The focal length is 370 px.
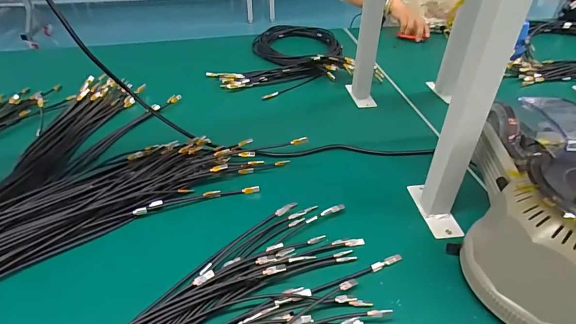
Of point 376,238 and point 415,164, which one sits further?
point 415,164

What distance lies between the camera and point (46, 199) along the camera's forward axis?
0.489 meters

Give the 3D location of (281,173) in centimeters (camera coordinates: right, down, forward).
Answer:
(-0.9, 1.8, 56.1)

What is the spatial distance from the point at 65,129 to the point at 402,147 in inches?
22.43

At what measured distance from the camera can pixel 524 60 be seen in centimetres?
87.6

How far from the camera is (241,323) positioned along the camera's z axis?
0.371 m

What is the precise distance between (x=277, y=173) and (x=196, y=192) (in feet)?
0.404

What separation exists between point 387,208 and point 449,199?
0.080 meters

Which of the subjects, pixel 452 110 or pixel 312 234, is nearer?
pixel 452 110

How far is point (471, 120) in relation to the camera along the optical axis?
1.304 feet

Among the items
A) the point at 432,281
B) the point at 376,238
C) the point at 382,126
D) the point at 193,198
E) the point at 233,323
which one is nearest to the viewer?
the point at 233,323

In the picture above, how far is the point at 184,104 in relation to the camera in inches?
29.19

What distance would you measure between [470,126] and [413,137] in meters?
0.218

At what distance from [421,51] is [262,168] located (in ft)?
2.055

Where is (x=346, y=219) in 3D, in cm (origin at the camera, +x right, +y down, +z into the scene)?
(7.7, 7.6, 48.2)

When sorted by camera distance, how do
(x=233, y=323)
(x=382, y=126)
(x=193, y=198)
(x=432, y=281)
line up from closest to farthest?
(x=233, y=323), (x=432, y=281), (x=193, y=198), (x=382, y=126)

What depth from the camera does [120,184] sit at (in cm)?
50.1

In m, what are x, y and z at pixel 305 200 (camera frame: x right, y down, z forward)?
(0.025, 0.054, 0.519)

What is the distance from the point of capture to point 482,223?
41.6cm

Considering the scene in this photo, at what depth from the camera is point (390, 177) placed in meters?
0.549

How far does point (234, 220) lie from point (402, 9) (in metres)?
0.816

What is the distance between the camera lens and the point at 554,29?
1.072 meters

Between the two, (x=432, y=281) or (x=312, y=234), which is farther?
(x=312, y=234)
